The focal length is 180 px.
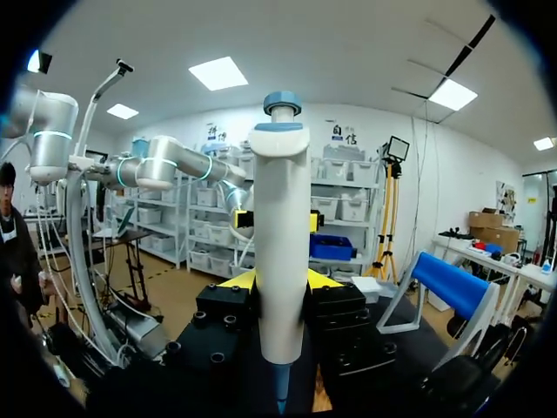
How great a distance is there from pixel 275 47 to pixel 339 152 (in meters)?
1.595

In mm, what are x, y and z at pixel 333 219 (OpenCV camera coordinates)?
(533, 166, 1849)

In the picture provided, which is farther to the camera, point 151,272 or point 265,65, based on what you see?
point 151,272

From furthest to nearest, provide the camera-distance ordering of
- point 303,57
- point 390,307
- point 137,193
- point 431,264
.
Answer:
point 137,193 → point 303,57 → point 390,307 → point 431,264

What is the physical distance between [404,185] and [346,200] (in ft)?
3.858

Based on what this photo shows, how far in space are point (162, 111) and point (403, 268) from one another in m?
4.935

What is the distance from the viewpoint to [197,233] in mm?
2250

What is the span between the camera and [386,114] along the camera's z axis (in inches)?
88.25

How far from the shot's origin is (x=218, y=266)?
2102 millimetres

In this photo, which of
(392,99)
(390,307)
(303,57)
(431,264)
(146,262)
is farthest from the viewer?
(146,262)

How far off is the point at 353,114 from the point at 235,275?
8.862 feet

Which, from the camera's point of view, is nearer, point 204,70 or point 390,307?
point 390,307

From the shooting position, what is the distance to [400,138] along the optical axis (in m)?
2.207

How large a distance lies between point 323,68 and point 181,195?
2.494m

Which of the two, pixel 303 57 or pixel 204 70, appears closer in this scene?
pixel 303 57

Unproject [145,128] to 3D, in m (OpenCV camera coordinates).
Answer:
(-3.196, -1.763, 3.150)

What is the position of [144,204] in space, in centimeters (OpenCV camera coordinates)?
(-260.5, 0.8, 277.5)

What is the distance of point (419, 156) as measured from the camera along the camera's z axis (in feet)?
7.034

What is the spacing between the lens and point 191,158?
2.002 ft

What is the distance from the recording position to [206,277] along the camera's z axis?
7.107ft

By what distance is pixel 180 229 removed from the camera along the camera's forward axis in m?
2.482

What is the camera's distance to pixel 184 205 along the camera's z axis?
2415 millimetres

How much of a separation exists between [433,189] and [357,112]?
1.669m
